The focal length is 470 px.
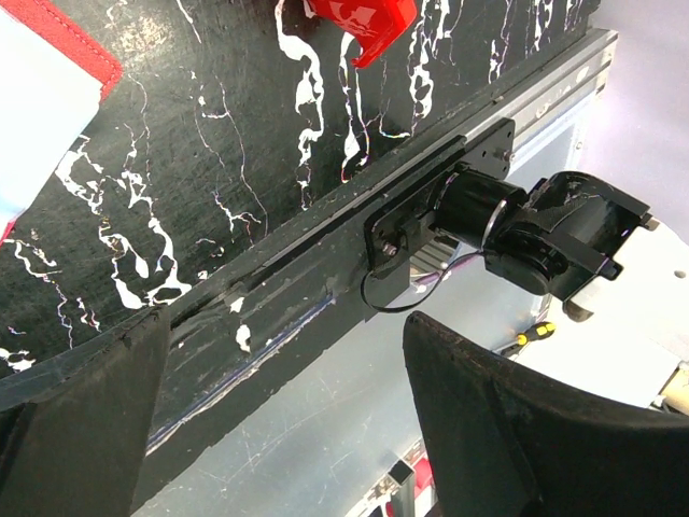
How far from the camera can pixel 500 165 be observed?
0.490m

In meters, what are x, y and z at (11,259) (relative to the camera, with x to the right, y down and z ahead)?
(-0.153, 0.000, 0.197)

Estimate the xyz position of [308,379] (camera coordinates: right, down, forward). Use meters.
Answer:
(-0.034, 0.112, 0.429)

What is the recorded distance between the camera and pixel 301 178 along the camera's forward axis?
1.014ft

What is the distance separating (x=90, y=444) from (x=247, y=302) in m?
0.244

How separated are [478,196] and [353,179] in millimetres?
116

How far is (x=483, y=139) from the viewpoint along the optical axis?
44.7cm

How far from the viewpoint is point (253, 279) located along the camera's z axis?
32.4cm

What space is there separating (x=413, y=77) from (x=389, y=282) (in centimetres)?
18.6

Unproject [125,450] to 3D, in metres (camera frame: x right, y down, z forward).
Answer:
(-0.053, 0.047, 0.107)

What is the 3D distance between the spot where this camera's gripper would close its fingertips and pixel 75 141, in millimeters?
133

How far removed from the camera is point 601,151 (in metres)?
0.631

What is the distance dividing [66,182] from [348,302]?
26.3 centimetres

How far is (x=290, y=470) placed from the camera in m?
0.486

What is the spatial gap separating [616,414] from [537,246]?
0.969 feet

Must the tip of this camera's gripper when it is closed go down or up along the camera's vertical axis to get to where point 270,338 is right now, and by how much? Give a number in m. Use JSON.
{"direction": "down", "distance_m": 0.045}

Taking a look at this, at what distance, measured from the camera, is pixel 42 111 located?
0.173m

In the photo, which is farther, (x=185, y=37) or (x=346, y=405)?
(x=346, y=405)

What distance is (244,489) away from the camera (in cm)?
43.9

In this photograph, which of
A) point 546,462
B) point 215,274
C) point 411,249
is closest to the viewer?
point 546,462

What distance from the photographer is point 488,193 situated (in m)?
0.397

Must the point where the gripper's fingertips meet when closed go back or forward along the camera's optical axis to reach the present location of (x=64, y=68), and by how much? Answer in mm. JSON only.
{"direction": "forward", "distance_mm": 26}

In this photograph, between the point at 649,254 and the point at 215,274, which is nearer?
the point at 215,274

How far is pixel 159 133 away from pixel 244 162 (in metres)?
0.057

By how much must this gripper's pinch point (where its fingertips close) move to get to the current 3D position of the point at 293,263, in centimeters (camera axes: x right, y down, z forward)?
(-1.9, -1.6, 19.8)

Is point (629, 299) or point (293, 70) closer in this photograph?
point (293, 70)

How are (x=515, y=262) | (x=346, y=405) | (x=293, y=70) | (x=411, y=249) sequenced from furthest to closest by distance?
(x=346, y=405) → (x=411, y=249) → (x=515, y=262) → (x=293, y=70)
